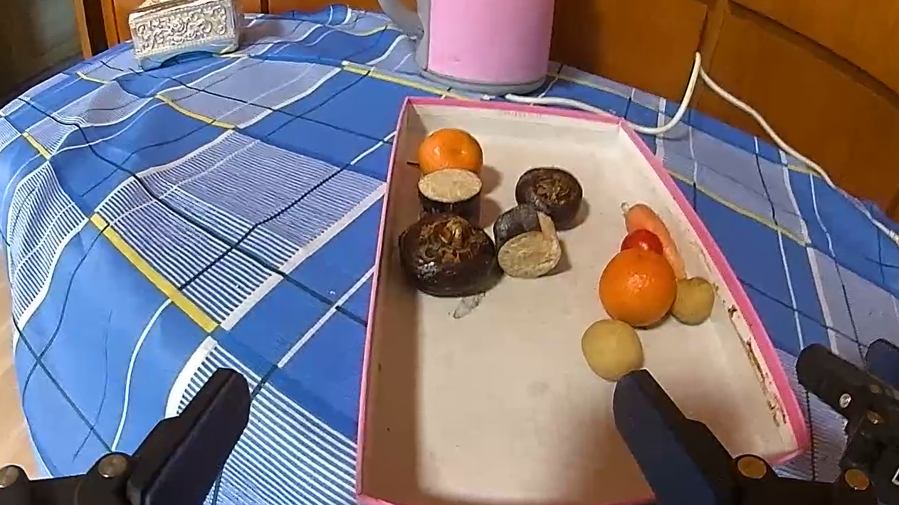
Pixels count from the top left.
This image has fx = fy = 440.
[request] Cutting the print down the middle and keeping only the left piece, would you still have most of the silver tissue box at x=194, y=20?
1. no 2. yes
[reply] 2
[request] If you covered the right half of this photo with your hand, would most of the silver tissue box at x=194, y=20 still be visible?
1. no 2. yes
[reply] 2
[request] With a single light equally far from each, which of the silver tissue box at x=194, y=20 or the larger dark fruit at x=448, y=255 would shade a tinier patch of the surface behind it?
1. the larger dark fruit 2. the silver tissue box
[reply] 1
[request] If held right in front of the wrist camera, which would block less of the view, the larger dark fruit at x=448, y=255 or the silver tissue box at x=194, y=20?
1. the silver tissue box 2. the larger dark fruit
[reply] 2
